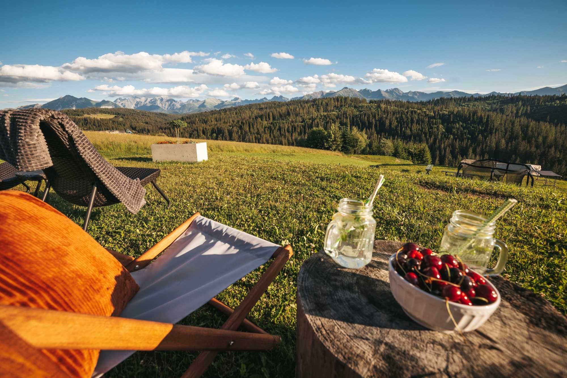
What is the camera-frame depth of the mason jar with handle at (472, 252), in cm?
55.8
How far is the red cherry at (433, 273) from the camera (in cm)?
44.5
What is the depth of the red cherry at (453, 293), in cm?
42.2
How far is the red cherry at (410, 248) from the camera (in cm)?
53.1
